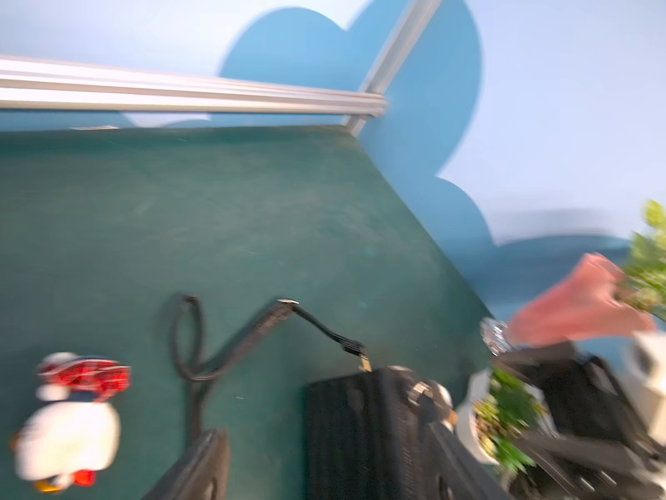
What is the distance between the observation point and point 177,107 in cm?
36.9

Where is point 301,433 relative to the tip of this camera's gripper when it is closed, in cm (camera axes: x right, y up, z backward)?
(-3.4, -13.5, -20.7)

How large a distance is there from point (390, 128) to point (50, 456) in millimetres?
733

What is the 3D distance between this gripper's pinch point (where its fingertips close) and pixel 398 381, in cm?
17.4

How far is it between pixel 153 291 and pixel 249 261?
0.115m

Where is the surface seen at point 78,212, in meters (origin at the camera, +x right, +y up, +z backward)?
(-0.271, 0.037, -0.294)

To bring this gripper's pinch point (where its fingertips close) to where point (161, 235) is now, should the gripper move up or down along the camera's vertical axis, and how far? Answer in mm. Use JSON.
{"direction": "up", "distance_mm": 69}

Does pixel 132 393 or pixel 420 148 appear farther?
pixel 420 148

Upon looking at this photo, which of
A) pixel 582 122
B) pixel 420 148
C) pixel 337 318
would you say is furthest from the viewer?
pixel 420 148

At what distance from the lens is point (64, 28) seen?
288 millimetres

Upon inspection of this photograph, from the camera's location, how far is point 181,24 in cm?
35.5

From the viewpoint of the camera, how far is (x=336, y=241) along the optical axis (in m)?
0.475

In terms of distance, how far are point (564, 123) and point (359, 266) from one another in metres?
0.434

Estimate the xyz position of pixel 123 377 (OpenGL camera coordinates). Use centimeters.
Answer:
(-17.1, -9.8, -22.2)

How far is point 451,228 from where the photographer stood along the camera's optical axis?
682mm

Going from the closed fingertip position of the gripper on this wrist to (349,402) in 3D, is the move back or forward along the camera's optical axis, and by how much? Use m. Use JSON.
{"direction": "forward", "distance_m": 0.174}

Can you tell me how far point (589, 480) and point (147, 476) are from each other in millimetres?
363

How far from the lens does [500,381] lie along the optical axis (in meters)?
0.435

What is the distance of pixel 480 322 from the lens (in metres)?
0.583

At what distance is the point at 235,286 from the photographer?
34.3cm

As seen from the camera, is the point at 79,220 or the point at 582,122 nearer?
the point at 79,220

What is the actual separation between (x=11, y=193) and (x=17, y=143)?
0.064 m

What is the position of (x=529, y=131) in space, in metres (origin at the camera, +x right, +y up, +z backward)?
(0.369, 0.207, -0.539)

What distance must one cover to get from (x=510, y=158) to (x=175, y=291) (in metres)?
0.628

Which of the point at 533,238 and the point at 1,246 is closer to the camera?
the point at 1,246

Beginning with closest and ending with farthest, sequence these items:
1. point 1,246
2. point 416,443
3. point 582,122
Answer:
point 416,443 < point 1,246 < point 582,122

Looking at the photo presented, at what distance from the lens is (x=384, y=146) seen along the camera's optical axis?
717mm
